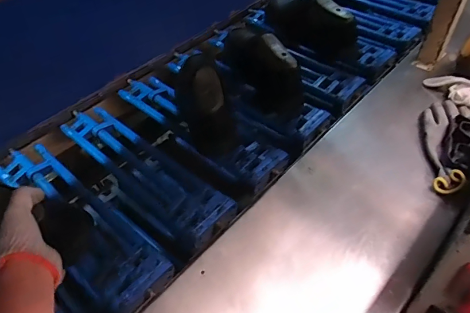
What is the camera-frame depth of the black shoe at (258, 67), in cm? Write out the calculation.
Edges: (235, 28), (298, 114)
Physical size across the line of sight ≈ 22.6 cm
Apparent size = √((298 - 235)² + (114 - 28)²) = 107 px
Focal length ≈ 400 px
Distance = focal length · physical size / apparent size = 400 · 22.6 / 107 = 84.5 cm
